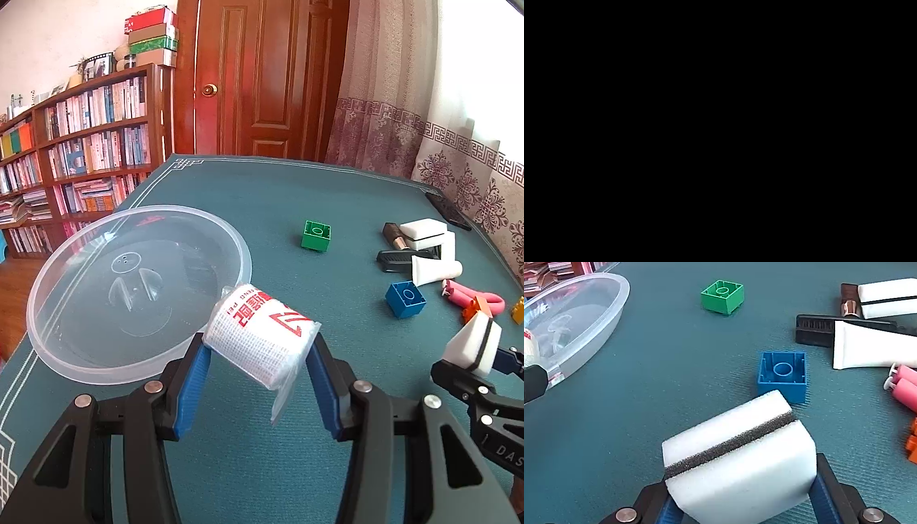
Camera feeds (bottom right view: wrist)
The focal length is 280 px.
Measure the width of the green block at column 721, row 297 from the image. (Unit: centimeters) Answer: 4.4 centimeters
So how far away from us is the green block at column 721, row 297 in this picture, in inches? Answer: 10.2 inches
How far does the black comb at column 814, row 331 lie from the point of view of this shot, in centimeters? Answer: 22.4 centimeters
